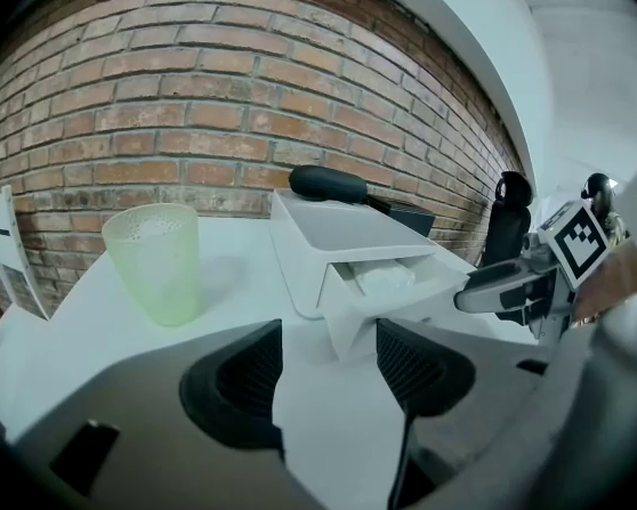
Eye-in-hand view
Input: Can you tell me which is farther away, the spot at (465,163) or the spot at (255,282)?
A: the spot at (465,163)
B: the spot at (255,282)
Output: A
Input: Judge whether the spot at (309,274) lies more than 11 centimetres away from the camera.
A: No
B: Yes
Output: B
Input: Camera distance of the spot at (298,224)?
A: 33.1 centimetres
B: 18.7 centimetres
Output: B
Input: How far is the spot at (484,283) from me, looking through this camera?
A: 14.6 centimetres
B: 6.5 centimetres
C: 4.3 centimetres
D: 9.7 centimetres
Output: A
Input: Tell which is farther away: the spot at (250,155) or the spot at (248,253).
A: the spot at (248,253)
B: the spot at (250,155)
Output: B
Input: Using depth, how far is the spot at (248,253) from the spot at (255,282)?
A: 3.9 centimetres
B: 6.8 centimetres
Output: B
